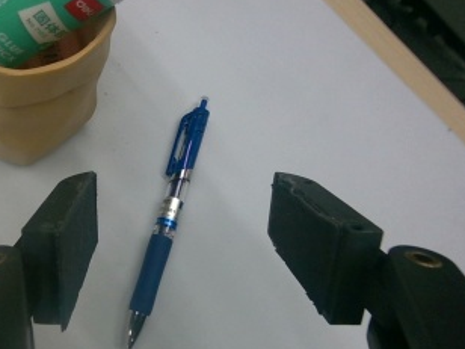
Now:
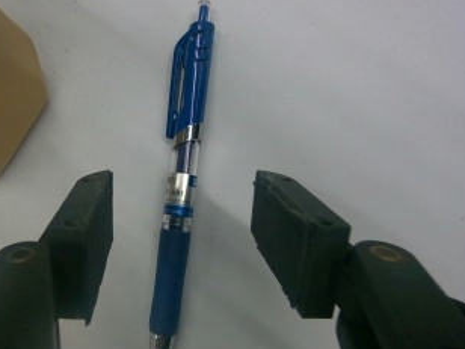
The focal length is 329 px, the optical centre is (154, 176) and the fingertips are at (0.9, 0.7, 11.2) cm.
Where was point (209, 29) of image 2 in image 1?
[206, 114]
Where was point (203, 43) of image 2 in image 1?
[201, 121]
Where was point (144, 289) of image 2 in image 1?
[128, 280]
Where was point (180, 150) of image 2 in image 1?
[174, 183]
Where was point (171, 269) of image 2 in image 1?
[156, 263]
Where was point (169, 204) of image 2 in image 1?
[162, 217]
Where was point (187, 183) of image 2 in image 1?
[177, 205]
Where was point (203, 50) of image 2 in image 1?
[201, 125]
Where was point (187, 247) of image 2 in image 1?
[169, 250]
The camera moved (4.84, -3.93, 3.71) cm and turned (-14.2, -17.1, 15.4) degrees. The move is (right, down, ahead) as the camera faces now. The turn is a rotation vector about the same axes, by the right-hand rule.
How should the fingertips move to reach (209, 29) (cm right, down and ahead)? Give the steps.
In image 1: (206, 114)
Lens distortion: small
With the camera's turn undone = (206, 114) rotated by (14.2, 17.1, -15.4) degrees = (289, -16)
Parallax in x = 289 - 209 = 80 px
Pixels from centre = 289 - 154 = 135 px
Depth = (focal length · move right - pixels from centre · move ahead) / parallax = (329 · 4.84 - 135 · 3.71) / 80 = (1592.36 - 500.85) / 80 = 1091.51 / 80 = 13.6 cm
Right of the camera = (x - centre x) · depth / focal length = (209 - 154) · 13.6 / 329 = 2.3 cm
Down from the camera = (y - centre y) · depth / focal length = (29 - 176) · 13.6 / 329 = -6.1 cm
From the fingertips = (right, down, depth) - fingertips = (2.3, -6.1, 13.6) - (0.9, 0.7, 11.2) = (1.4, -6.8, 2.4) cm
Would the fingertips close on that exact spot? no
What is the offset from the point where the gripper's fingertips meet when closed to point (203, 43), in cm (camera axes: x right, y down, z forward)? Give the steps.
In image 1: (201, 121)
Lens distortion: small
With the camera's turn undone = (201, 121) rotated by (14.2, 17.1, -15.4) degrees = (285, -5)
Parallax in x = 285 - 203 = 82 px
Pixels from centre = 285 - 154 = 131 px
Depth = (focal length · move right - pixels from centre · move ahead) / parallax = (329 · 4.84 - 131 · 3.71) / 82 = (1592.36 - 486.01) / 82 = 1106.35 / 82 = 13.5 cm
Right of the camera = (x - centre x) · depth / focal length = (203 - 154) · 13.5 / 329 = 2.0 cm
Down from the camera = (y - centre y) · depth / focal length = (43 - 176) · 13.5 / 329 = -5.5 cm
From the fingertips = (right, down, depth) - fingertips = (2.0, -5.5, 13.5) - (0.9, 0.7, 11.2) = (1.1, -6.2, 2.3) cm
Would the fingertips close on that exact spot? no
